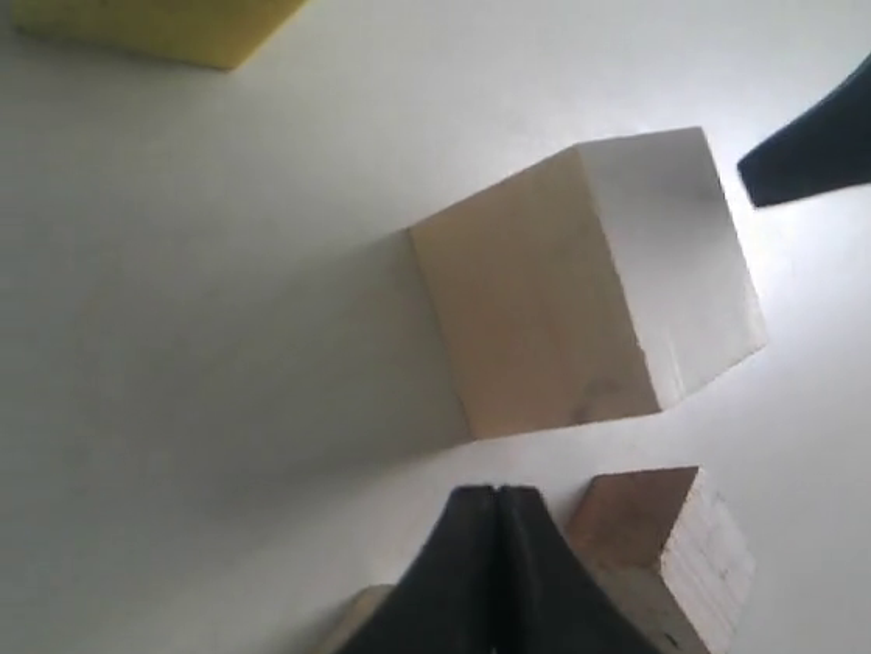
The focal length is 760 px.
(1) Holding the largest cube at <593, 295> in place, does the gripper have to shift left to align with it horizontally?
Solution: Nope
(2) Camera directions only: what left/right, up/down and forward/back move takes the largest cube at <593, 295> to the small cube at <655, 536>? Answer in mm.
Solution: Right: 27mm; down: 81mm; forward: 45mm
